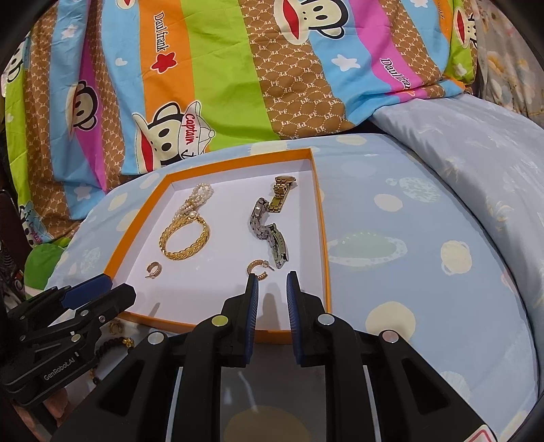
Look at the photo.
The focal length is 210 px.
Operator: Between the spot at pixel (x=424, y=285) and the spot at pixel (x=351, y=245), what's the distance?
A: 0.070 metres
B: 0.049 metres
Robot: A: 0.070 metres
Operator: In this picture, how far from the camera is the spot at pixel (x=424, y=285)?
A: 0.122 metres
B: 0.481 metres
C: 0.242 metres
Robot: A: 0.122 metres
Operator: quick q: the spot at pixel (x=193, y=206) farther from cam than the spot at pixel (x=117, y=134)?
A: Yes
B: No
Robot: B: No
Operator: What is the distance between the camera and the spot at pixel (x=351, y=245)?
A: 0.164 metres
B: 0.107 metres
Robot: A: 0.164 metres
